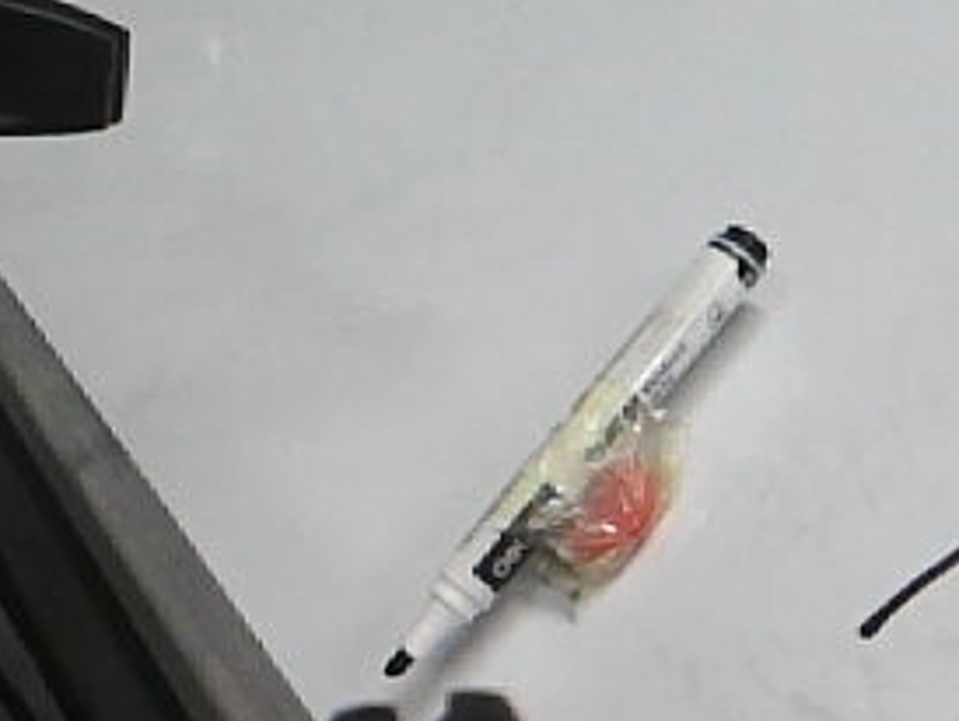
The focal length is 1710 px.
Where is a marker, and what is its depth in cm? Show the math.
Position in the image: (677, 330)
Opposite edges: (391, 673), (756, 239)
Size in pixels = sqrt((756 - 391)^2 + (673 - 239)^2) = 567 px
Real size ≈ 13.8 cm
Distance = focal length * real size / size in pixels = 1710 * 13.8 / 567 = 41.6 cm
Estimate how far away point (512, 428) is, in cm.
45.5
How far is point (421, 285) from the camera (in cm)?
51.4
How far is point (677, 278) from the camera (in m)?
0.454
